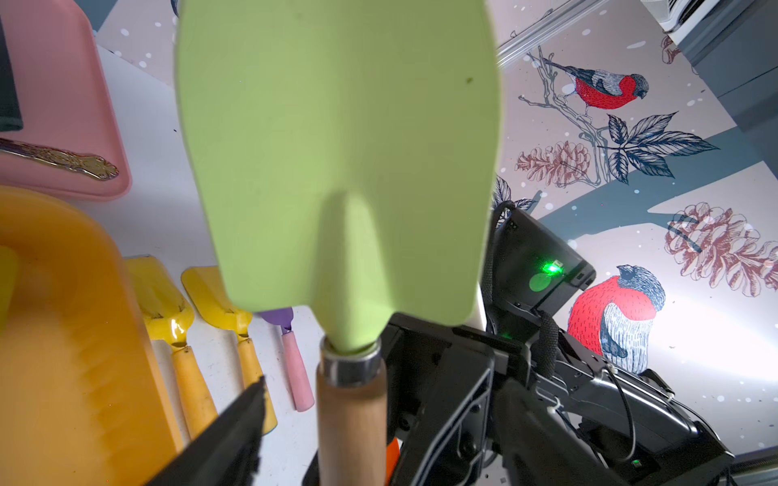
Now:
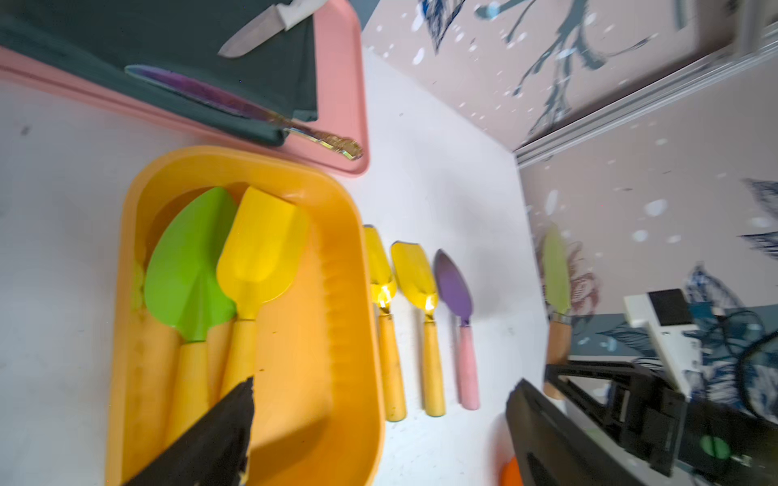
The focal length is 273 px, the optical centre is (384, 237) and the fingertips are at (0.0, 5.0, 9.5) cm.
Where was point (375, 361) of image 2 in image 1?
[166, 405]
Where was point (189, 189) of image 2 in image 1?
out of view
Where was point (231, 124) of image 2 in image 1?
out of view
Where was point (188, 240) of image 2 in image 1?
out of view
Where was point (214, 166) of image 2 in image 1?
out of view
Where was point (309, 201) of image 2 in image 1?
[20, 237]
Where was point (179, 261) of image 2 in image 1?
out of view
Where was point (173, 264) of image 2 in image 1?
out of view
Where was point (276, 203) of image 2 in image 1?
out of view
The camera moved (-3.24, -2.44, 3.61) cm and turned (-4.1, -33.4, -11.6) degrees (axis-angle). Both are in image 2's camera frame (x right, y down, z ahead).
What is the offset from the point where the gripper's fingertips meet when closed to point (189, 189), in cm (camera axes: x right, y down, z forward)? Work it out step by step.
Match in image 1: out of view, so can't triangulate
Depth by eye ~ 20.6 cm
Right of the camera ~ -14.7 cm
Down from the camera ~ -3.4 cm
Offset = (right, down, depth) - fingertips = (-14.7, -3.4, 20.6) - (0.0, 5.0, 9.5) = (-14.7, -8.4, 11.1) cm
Is that point where the fingertips would close? no
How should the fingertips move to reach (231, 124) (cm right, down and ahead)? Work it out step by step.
Match in image 1: out of view, so can't triangulate
Depth by eye ~ 25.2 cm
Right of the camera ~ -14.1 cm
Down from the camera ~ -9.8 cm
Offset = (right, down, depth) - fingertips = (-14.1, -9.8, 25.2) - (0.0, 5.0, 9.5) = (-14.1, -14.8, 15.7) cm
Is that point where the fingertips would close? no
